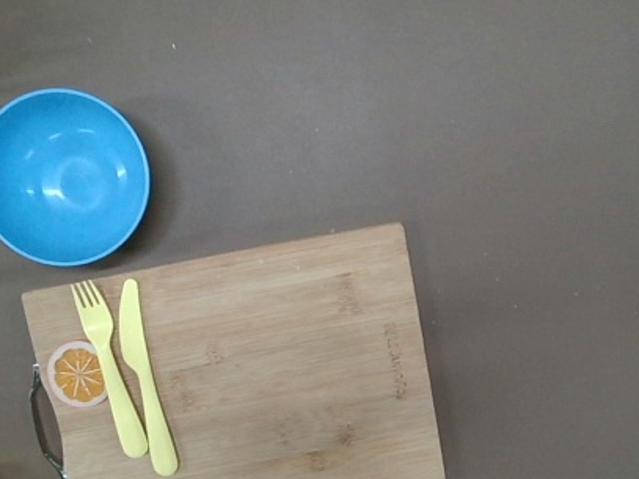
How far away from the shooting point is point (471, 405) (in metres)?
0.538

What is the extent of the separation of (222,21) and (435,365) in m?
0.348

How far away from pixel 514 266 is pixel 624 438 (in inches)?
7.57

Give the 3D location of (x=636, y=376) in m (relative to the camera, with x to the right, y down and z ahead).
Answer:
(0.288, 0.124, 0.541)

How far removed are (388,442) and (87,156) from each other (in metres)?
0.354

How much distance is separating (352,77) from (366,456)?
32.8 cm

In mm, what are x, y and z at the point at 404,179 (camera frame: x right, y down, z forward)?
(73, -51, 529)

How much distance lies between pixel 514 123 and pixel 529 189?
5.8 centimetres

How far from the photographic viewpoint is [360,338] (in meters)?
0.520

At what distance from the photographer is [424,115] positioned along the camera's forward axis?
527mm

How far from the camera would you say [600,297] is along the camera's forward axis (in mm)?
537

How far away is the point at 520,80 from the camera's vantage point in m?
0.528

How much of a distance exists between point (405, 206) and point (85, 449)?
34.9 centimetres

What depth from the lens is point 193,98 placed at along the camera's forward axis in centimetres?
52.1

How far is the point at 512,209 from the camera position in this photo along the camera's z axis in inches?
20.96

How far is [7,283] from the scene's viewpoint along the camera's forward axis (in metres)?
0.522

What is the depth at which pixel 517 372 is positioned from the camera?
0.538 meters

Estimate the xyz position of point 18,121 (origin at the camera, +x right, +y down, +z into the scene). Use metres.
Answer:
(-0.233, -0.091, 0.476)
